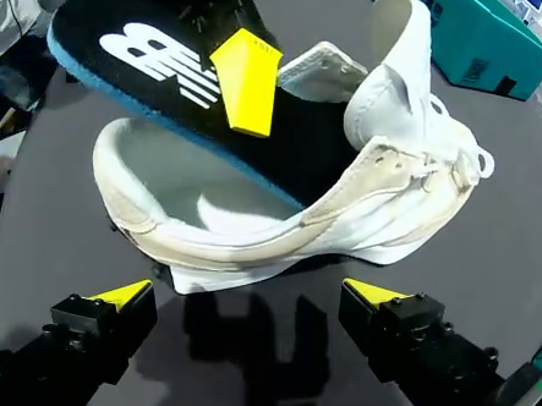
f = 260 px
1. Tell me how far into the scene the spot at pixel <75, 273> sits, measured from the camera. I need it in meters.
roughly 0.169 meters
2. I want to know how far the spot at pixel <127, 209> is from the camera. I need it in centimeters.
roughly 8.7 centimeters
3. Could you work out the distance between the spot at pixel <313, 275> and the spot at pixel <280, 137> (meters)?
roughly 0.111 meters
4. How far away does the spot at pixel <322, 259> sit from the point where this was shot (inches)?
roughly 7.4 inches
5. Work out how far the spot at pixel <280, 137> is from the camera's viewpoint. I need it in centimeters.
roughly 11.5 centimeters
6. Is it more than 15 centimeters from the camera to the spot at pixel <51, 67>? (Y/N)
Y
